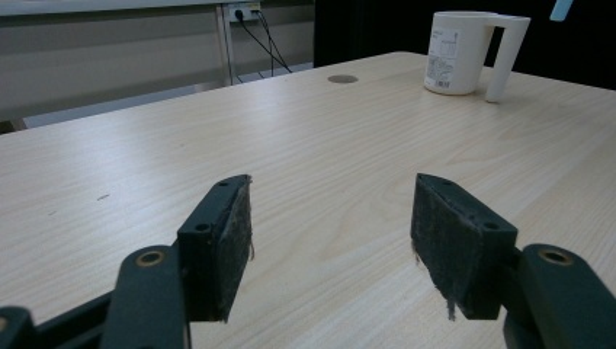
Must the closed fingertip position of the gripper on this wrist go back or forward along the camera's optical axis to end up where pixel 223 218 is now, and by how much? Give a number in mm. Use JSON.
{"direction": "back", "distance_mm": 36}

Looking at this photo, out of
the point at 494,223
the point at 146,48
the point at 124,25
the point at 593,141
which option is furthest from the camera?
the point at 146,48

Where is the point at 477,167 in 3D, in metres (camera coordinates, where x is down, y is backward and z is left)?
(-0.006, -0.268, -0.144)

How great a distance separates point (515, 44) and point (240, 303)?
1.290ft

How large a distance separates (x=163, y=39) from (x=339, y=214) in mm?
1337

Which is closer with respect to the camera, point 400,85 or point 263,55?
point 400,85

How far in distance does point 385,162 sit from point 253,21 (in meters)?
1.430

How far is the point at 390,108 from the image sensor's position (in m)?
0.385

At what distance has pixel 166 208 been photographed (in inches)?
8.73

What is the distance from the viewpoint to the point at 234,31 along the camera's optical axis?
1.452m

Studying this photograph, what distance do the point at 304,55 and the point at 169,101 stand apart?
4.710 ft

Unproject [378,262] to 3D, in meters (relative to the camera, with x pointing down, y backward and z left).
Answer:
(0.050, -0.181, -0.040)

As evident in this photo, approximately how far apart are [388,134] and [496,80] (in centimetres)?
17.4

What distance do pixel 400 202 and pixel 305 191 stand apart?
0.070 m

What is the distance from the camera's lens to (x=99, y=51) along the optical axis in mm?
1138

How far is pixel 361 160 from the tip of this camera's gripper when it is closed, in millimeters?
169

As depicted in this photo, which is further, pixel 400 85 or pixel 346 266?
pixel 400 85

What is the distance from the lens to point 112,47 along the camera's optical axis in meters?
1.157

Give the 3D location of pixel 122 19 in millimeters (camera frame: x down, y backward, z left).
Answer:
(-567, -1143, 678)

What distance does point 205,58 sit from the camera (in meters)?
1.420

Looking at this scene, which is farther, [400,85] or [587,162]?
[400,85]

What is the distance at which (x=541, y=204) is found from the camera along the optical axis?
8.89 inches

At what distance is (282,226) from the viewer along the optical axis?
207 millimetres

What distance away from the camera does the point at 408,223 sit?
0.681ft

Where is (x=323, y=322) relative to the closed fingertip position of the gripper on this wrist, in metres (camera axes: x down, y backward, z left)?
(0.063, -0.037, 0.002)

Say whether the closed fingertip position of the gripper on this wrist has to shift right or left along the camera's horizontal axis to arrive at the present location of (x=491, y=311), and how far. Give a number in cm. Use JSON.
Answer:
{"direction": "right", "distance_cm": 3.4}

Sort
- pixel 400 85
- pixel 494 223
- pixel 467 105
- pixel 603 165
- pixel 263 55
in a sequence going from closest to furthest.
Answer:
pixel 494 223, pixel 603 165, pixel 467 105, pixel 400 85, pixel 263 55
